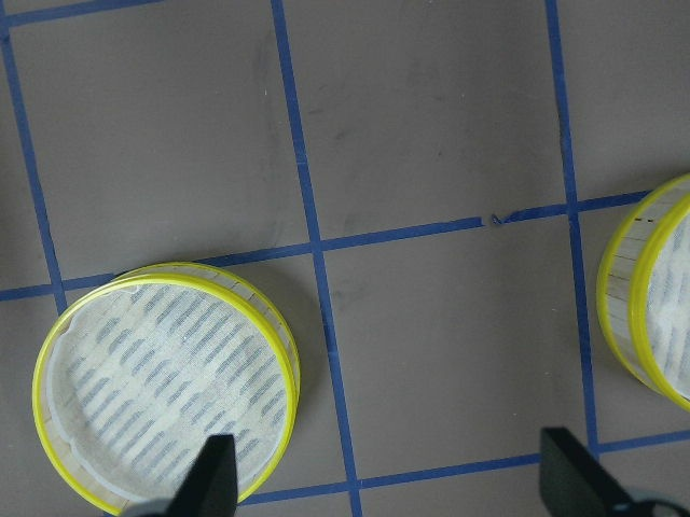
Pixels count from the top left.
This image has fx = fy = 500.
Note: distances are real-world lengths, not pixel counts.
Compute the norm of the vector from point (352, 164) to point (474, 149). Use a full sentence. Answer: The actual distance between point (352, 164) and point (474, 149) is close to 11.3 cm.
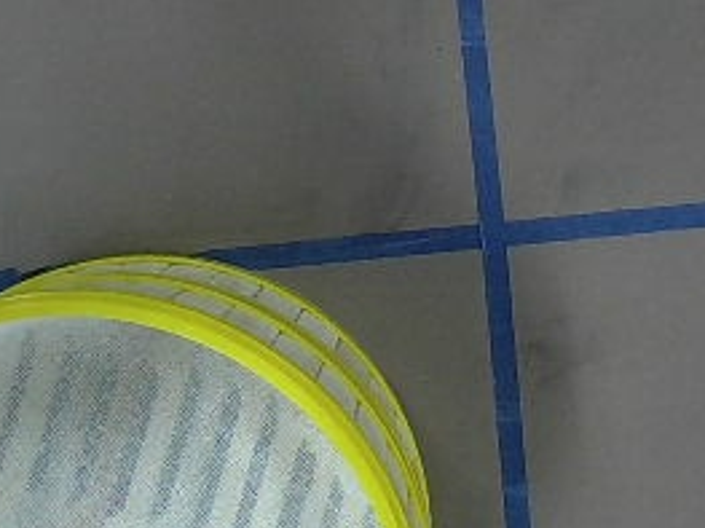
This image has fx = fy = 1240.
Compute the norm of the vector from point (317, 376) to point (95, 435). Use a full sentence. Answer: The actual distance between point (317, 376) and point (95, 435) is close to 7.6 cm.
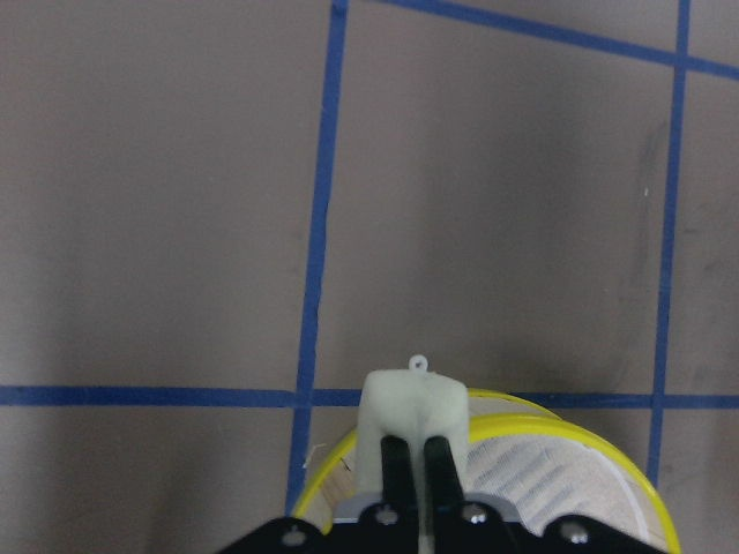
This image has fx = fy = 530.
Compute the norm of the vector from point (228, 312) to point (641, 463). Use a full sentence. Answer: The actual distance between point (228, 312) and point (641, 463) is close to 29.3 cm.
